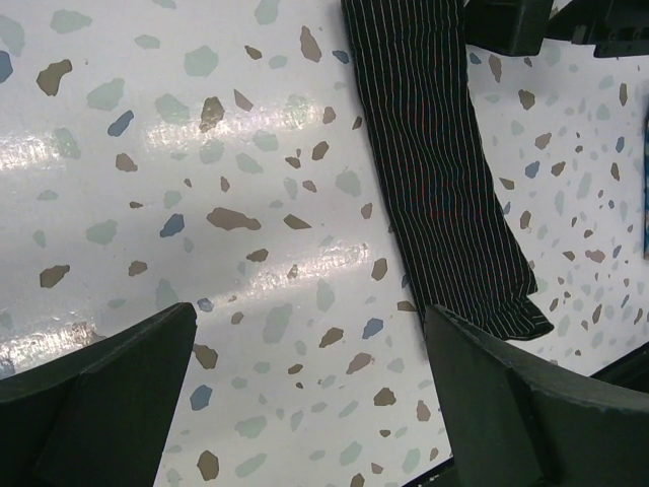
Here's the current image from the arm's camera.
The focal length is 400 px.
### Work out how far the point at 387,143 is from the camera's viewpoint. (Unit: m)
0.261 meters.

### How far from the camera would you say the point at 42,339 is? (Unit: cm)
19.8 centimeters.

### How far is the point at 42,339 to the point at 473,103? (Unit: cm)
31.1 centimeters.

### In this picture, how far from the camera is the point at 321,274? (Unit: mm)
259 millimeters.

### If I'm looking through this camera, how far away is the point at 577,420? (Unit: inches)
2.3 inches.

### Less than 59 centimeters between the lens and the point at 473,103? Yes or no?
Yes.

